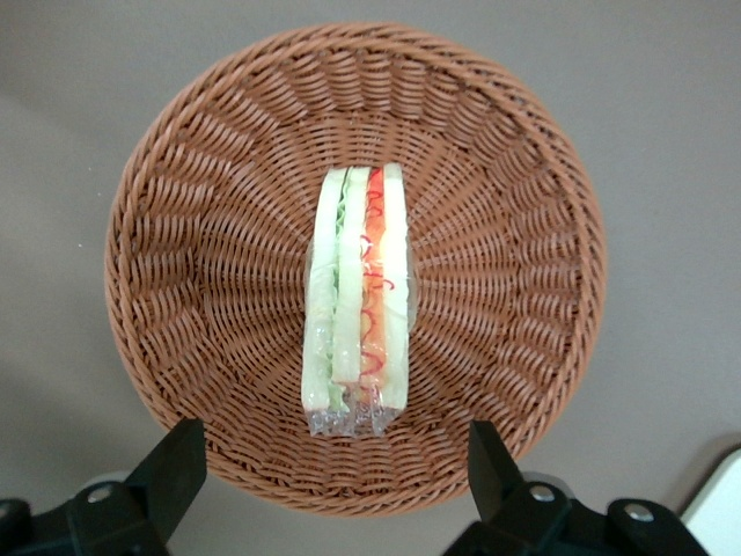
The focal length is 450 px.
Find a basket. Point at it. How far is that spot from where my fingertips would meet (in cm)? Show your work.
Where the fingertips would meet: pixel (340, 428), depth ~ 16.3 cm
Basket: pixel (210, 232), depth ~ 29.7 cm
Ahead = object depth - fingertip depth = 29.7 - 16.3 = 13.4 cm
Right of the fingertips ~ -9.6 cm
Down from the fingertips ~ -8.7 cm
Total distance = sqrt(ahead**2 + right**2 + down**2) = sqrt(13.4**2 + (-9.6)**2 + (-8.7)**2) = 18.6 cm
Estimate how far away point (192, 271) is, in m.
0.30
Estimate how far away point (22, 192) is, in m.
0.30
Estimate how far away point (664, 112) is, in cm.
30.2
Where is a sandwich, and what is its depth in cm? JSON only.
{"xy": [358, 301], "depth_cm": 21.7}
